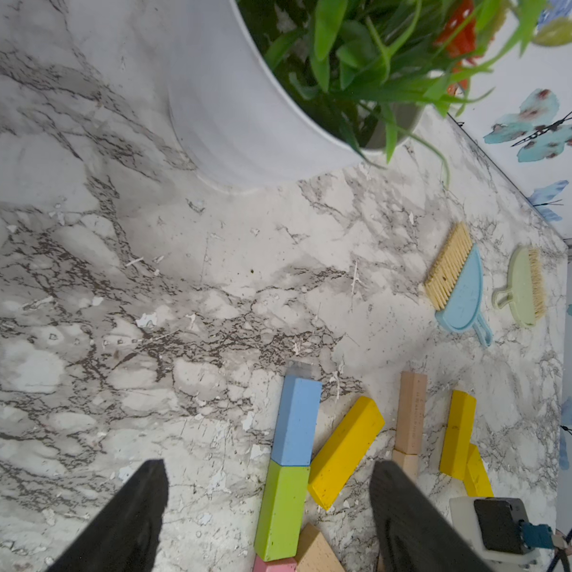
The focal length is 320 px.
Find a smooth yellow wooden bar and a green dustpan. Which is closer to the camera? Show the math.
Smooth yellow wooden bar: at (343, 451), depth ≈ 26.9 cm
Green dustpan: at (517, 294), depth ≈ 49.6 cm
Compare the depths: 26.9 < 49.6
Closer to the camera: smooth yellow wooden bar
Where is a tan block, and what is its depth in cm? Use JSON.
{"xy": [413, 384], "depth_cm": 33.2}
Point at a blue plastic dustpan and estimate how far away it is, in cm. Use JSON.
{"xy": [460, 316], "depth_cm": 40.4}
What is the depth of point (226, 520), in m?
0.228
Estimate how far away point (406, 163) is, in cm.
35.9
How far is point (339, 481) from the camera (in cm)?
26.6
